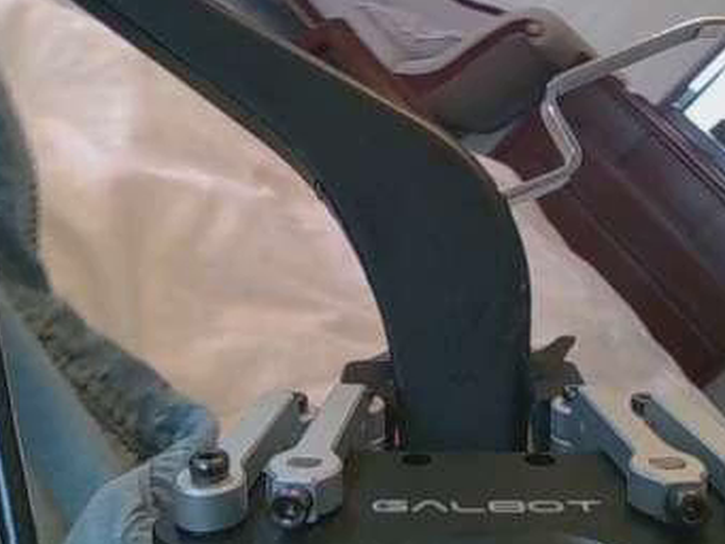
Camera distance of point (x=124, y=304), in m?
0.530
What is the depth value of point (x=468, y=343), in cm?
18.3
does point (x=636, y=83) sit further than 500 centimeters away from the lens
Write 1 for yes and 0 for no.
0
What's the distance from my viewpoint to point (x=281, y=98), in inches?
7.6
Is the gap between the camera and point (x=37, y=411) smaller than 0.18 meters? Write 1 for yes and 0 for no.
0
